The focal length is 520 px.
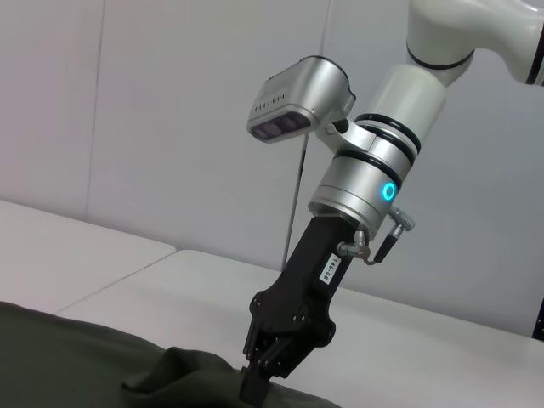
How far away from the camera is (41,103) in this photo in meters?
0.924

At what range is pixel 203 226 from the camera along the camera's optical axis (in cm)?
88.5

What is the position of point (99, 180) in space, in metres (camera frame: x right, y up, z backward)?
(-0.295, 0.047, -0.924)

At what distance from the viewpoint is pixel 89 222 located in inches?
37.25

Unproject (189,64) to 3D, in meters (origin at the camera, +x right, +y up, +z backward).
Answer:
(-0.123, 0.231, -0.838)

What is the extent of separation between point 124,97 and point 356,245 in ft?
1.989

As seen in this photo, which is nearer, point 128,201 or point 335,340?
point 335,340

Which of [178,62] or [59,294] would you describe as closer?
[59,294]

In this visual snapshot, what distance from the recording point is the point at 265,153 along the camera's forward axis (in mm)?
831

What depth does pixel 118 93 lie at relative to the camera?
2.892 ft

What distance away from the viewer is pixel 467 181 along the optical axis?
0.756m

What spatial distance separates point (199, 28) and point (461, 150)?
1.450 feet

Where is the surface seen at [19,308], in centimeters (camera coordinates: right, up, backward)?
(-27.4, -11.3, -58.0)

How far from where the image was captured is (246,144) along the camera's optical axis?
2.747 feet

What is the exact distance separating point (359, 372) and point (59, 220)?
615 mm

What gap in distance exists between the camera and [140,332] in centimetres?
58.1

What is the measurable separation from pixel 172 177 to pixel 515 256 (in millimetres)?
549

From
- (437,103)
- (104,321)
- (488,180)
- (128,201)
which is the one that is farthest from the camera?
(128,201)

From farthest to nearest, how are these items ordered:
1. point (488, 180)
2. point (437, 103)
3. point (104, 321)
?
point (488, 180)
point (104, 321)
point (437, 103)

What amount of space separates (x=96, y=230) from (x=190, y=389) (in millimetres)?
536

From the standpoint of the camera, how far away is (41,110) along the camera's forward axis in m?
0.928

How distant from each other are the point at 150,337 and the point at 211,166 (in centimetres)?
35.9

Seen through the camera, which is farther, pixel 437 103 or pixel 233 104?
pixel 233 104
